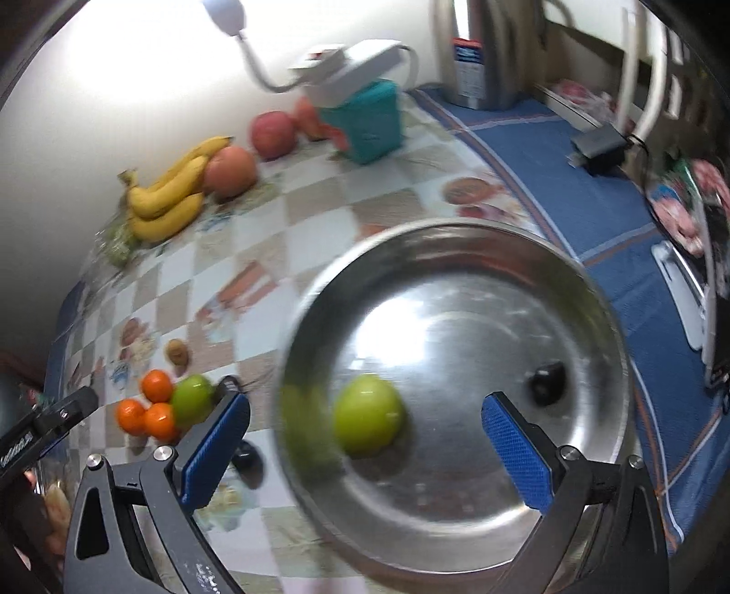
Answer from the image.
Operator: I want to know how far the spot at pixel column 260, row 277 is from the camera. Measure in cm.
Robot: ~25.3 cm
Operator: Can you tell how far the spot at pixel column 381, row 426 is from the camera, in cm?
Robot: ~14.6 cm
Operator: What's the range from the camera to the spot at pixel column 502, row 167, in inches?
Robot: ~9.6 in
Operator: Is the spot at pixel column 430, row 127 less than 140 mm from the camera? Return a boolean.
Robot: False
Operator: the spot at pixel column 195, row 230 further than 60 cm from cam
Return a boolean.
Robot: False
